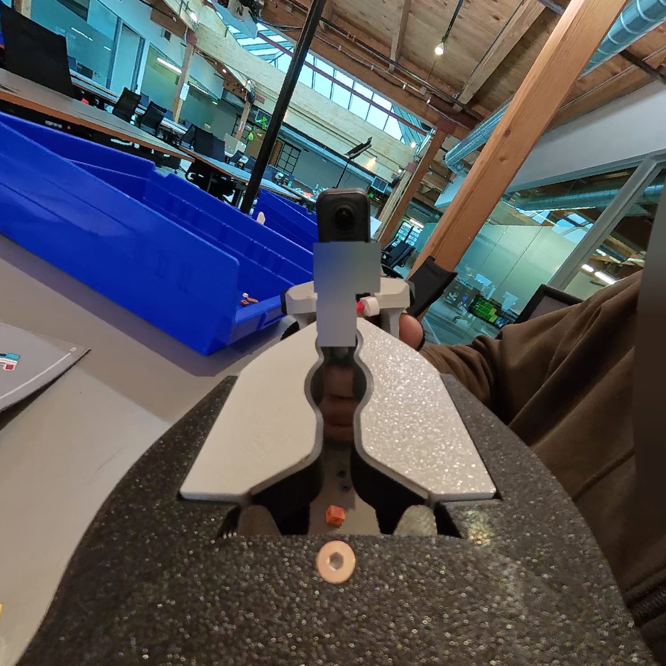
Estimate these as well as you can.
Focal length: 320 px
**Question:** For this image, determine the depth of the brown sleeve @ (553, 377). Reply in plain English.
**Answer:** It's about 30.3 cm away.

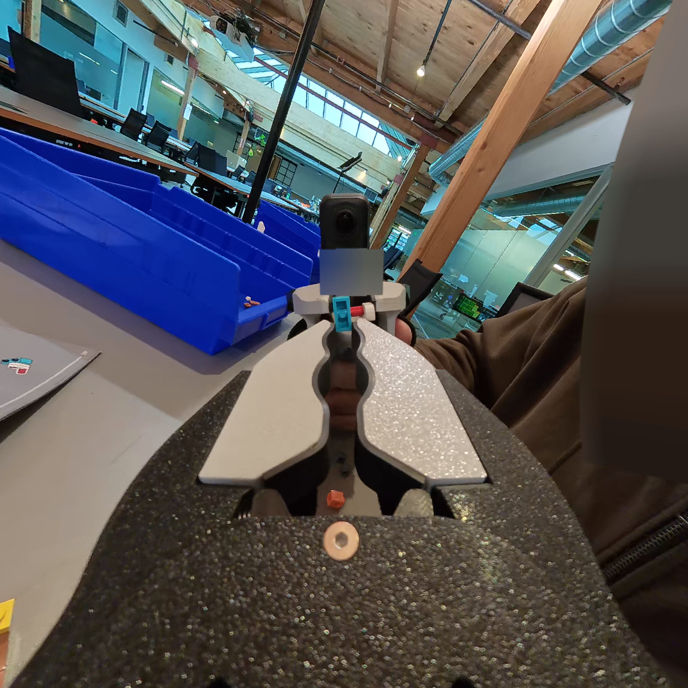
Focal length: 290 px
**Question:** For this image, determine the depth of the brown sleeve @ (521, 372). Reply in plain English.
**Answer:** It's about 31.8 cm away.

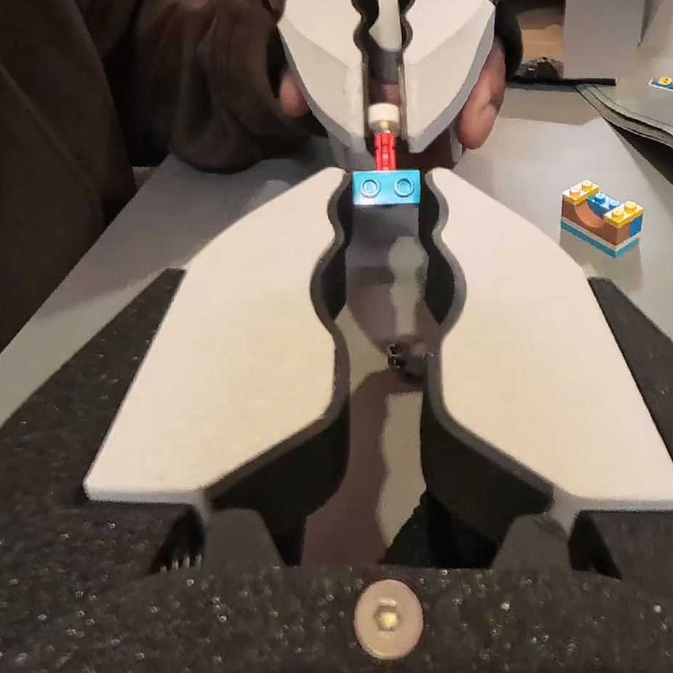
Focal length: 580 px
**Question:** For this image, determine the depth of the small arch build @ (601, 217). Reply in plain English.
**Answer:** It's about 25.0 cm away.

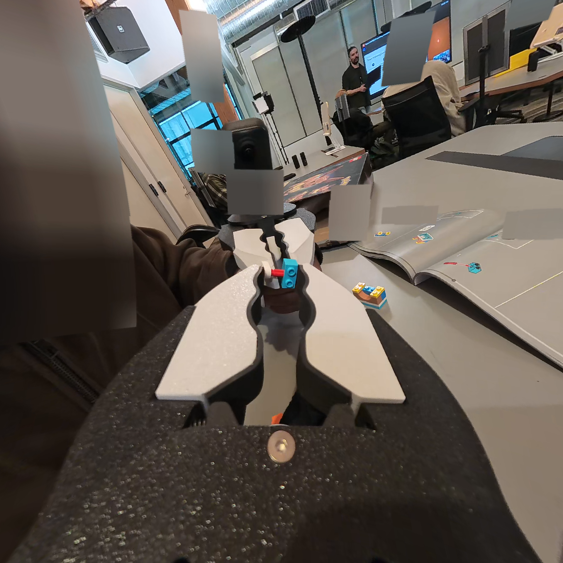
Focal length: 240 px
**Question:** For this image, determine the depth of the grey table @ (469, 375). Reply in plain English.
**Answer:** It's about 17.6 cm away.

